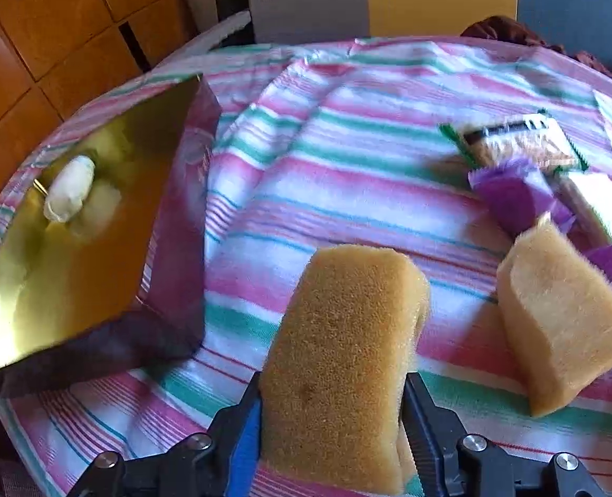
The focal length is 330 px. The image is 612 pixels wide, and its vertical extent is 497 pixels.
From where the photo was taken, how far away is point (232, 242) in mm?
201

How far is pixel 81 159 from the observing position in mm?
305

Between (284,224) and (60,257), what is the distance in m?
0.253

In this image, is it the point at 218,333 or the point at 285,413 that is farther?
the point at 218,333

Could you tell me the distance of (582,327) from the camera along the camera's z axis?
76mm

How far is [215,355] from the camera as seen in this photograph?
0.157 meters

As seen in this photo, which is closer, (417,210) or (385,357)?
(385,357)

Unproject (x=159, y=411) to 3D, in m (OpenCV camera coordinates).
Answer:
(-0.082, 0.085, 0.147)

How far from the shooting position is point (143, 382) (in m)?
0.165

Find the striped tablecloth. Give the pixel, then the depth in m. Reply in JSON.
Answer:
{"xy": [337, 179], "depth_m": 0.213}

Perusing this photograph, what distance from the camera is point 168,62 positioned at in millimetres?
650

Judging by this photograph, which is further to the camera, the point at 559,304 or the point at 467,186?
the point at 467,186

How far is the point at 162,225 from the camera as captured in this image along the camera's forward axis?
15.0cm

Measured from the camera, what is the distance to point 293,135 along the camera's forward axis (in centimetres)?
26.3

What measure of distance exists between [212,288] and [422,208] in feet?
0.436

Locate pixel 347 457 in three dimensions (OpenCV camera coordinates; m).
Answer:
(0.011, 0.058, 0.077)

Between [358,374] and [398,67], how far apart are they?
32.2 cm

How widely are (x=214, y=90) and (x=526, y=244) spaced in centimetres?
38.7
